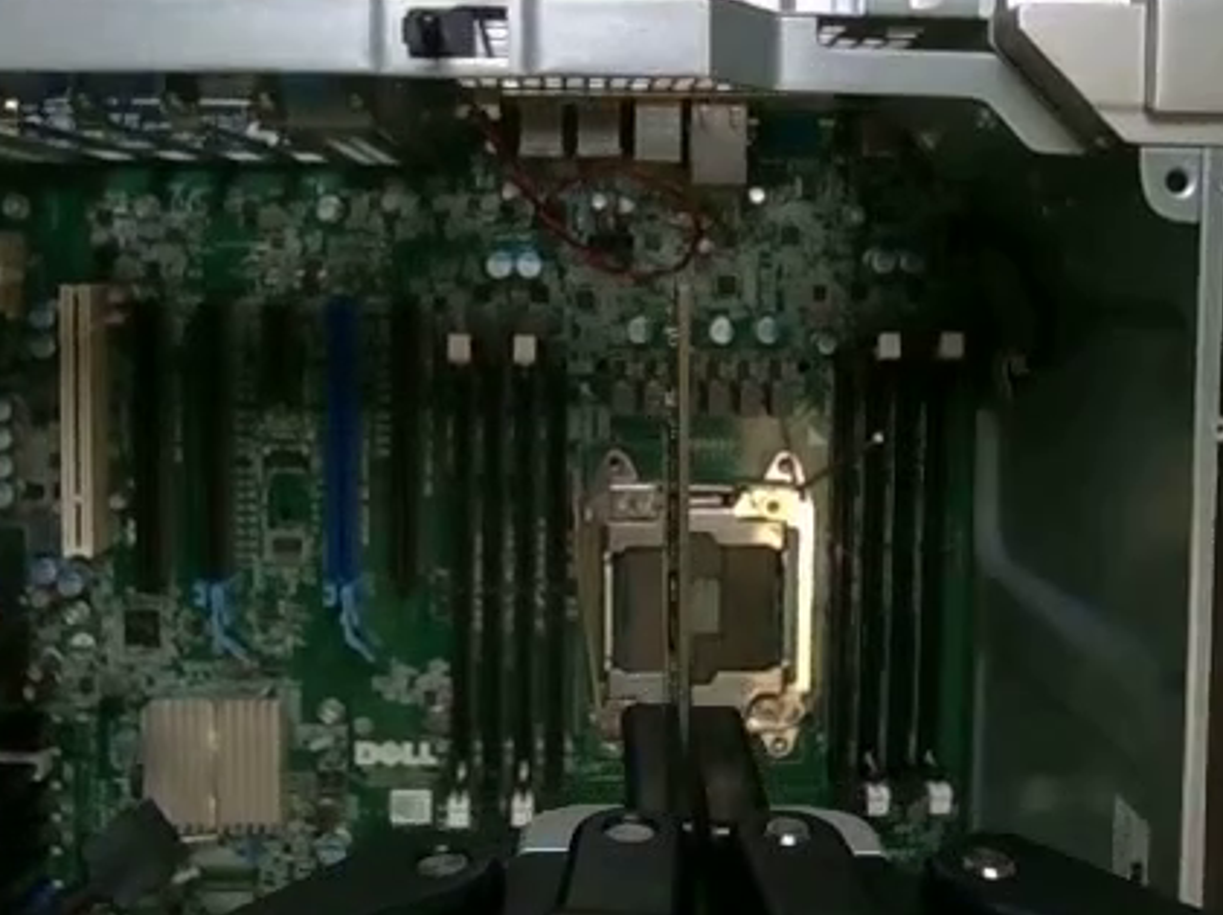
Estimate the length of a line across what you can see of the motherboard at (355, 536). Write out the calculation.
Real span ≈ 31.2 cm
Opposite edges: (23, 581), (971, 454)
Apparent span = sqrt((971 - 23)^2 + (581 - 454)^2) = 956 px
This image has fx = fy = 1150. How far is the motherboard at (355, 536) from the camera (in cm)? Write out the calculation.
Depth = focal length * real span / apparent span = 1150 * 31.2 / 956 = 37.5 cm
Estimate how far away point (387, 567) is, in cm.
37.6
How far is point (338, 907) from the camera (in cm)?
9.1
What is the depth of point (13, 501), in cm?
36.8
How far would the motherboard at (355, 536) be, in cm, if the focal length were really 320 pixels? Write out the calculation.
Depth = focal length * real span / apparent span = 320 * 31.2 / 956 = 10.4 cm
